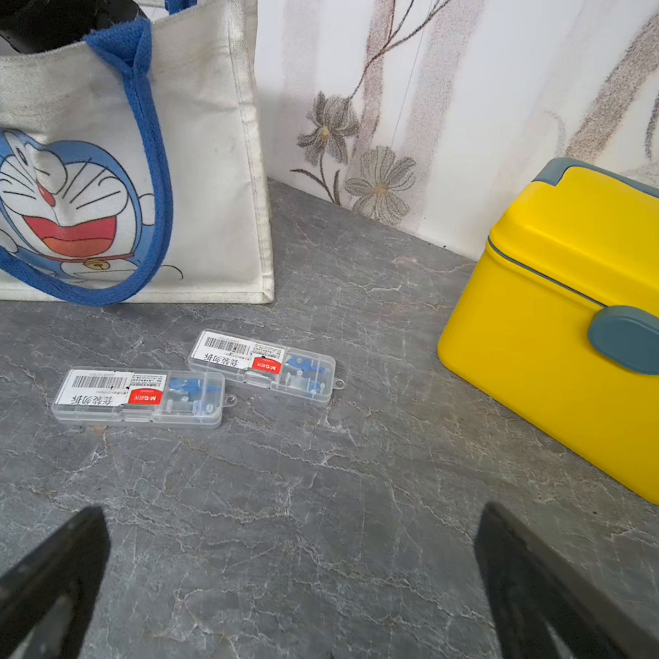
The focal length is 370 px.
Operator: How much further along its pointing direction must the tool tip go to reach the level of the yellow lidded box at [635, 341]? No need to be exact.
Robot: 5in
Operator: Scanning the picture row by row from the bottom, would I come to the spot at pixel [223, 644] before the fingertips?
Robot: Yes
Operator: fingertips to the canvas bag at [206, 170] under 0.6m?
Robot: Yes
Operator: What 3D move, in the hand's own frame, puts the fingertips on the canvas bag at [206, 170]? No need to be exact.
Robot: Left by 3in, up by 2in, forward by 10in
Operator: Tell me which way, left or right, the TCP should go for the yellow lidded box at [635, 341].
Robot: Right
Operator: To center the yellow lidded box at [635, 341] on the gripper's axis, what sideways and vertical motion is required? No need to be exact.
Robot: Right by 8in, down by 1in
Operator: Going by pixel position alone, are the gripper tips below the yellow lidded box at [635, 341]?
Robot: Yes
